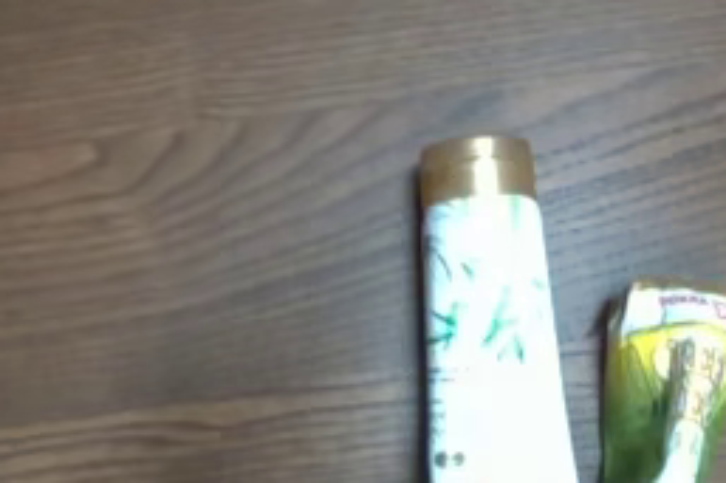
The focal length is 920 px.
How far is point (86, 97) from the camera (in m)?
0.421
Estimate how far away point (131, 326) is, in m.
0.408
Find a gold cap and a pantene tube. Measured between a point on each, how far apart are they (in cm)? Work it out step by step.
Gold cap: at (473, 168), depth ≈ 37.6 cm
Pantene tube: at (498, 430), depth ≈ 36.0 cm
Difference in the image plane ≈ 10.5 cm
Depth difference = 37.6 - 36.0 = 1.6 cm
Distance = √(difference in the image plane² + depth difference²) = √(10.5² + 1.6²) = 10.6 cm
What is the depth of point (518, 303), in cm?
36.7
